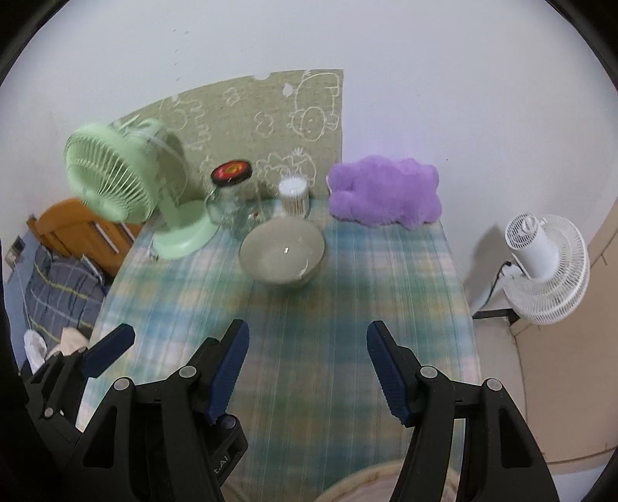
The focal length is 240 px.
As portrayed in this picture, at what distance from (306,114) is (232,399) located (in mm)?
474

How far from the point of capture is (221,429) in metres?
0.07

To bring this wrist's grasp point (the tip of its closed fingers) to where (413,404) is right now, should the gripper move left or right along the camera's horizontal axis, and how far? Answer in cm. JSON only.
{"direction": "right", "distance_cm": 3.4}

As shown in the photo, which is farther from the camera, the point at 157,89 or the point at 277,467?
the point at 157,89

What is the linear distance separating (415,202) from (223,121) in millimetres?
397

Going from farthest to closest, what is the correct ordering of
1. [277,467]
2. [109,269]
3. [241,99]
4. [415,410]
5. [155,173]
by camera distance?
[109,269] > [241,99] > [155,173] > [277,467] > [415,410]

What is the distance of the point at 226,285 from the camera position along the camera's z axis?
1.267 ft

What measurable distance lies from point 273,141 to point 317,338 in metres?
0.37

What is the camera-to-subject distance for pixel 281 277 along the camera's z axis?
376 millimetres

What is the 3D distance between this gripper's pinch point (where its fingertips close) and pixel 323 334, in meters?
0.21

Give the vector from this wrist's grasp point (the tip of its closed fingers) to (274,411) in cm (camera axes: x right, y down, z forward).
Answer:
(-4.3, 15.3, 13.3)

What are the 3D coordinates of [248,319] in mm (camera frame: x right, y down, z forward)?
(-88, 83, 347)

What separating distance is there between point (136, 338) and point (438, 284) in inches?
21.05

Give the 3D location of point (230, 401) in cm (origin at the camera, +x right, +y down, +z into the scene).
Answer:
(-10.4, 18.5, 27.1)

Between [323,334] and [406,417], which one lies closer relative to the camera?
[406,417]

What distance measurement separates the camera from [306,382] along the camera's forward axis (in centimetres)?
28.5

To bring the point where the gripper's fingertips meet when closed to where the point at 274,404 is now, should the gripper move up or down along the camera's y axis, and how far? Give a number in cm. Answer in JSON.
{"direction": "down", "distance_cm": 14.5}

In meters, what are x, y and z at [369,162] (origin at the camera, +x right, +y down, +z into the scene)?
(0.115, -0.187, 0.400)

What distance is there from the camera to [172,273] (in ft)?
1.35

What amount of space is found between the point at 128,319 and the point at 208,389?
42.2cm

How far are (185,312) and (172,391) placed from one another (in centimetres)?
34.0

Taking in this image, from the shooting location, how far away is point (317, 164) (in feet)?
1.50

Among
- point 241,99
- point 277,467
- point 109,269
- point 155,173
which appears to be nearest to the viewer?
point 277,467

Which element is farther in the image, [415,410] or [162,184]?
[162,184]

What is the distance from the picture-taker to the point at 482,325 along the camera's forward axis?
3.198 feet

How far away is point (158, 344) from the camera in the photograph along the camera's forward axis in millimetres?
323

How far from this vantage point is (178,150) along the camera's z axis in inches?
16.80
